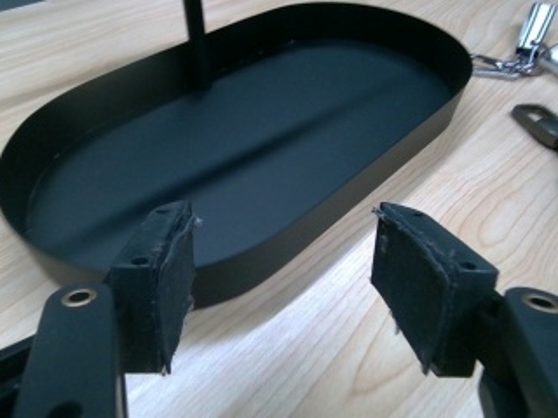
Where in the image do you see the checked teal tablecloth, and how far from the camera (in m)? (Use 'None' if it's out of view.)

None

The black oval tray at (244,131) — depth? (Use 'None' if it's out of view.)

The distance between the lens and the black oval tray at (244,131) is 0.230 m.

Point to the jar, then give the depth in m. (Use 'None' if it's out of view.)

None

